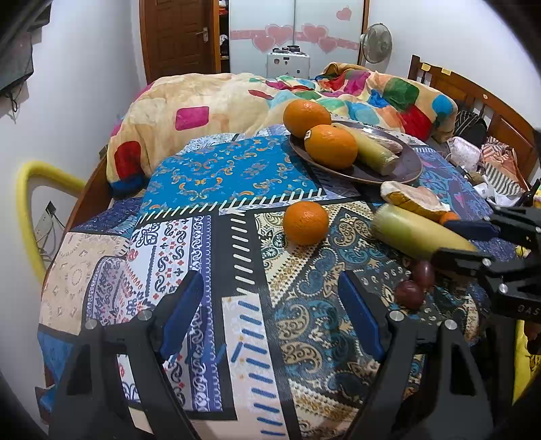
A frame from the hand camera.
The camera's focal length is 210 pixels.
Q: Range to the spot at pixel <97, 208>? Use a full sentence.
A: Looking through the camera, the spot at pixel <97, 208> is about 398 mm away.
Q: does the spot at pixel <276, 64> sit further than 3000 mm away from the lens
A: no
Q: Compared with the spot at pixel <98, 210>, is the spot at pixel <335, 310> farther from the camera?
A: no
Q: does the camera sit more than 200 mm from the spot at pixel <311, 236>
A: no
